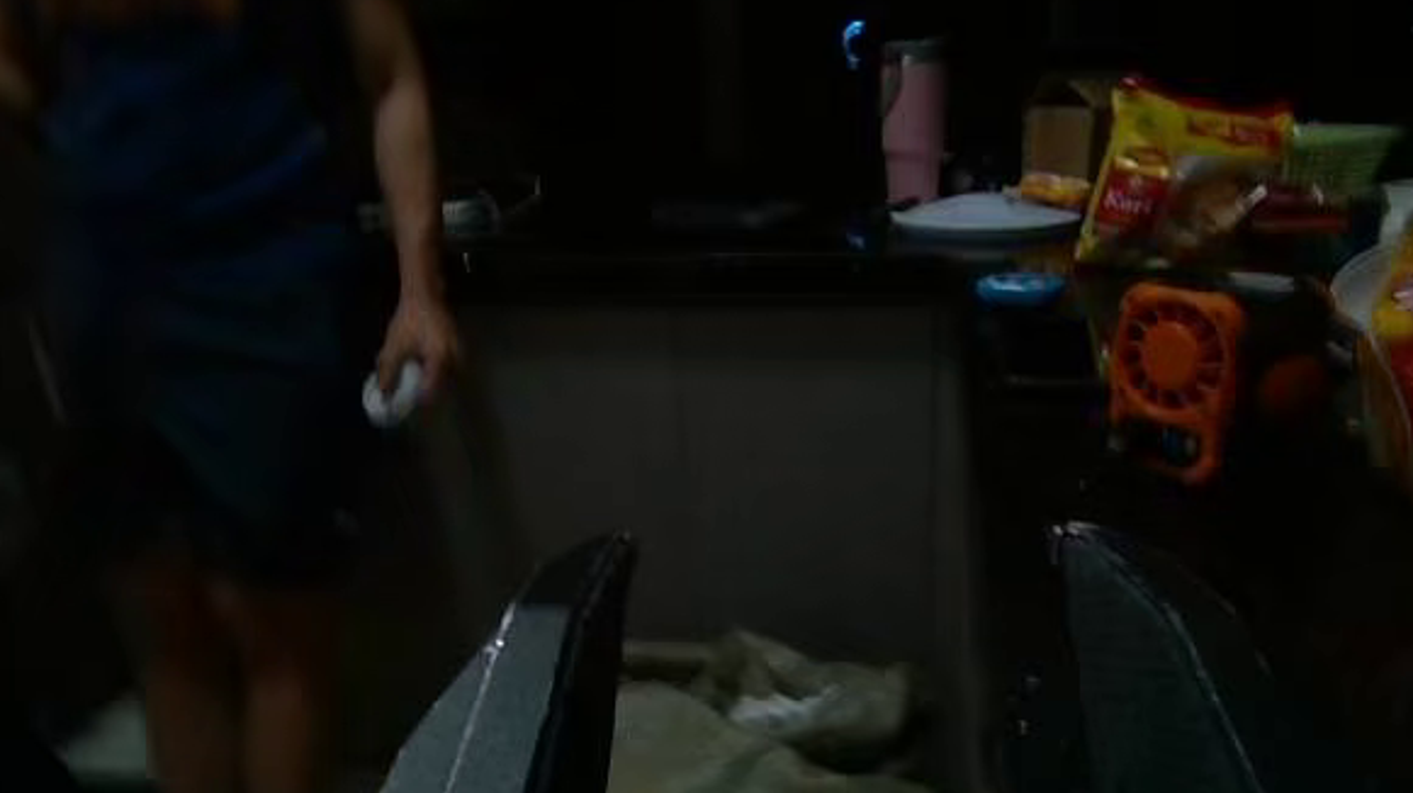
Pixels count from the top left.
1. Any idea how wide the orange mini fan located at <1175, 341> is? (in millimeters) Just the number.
59
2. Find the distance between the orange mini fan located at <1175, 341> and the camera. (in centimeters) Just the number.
42.7
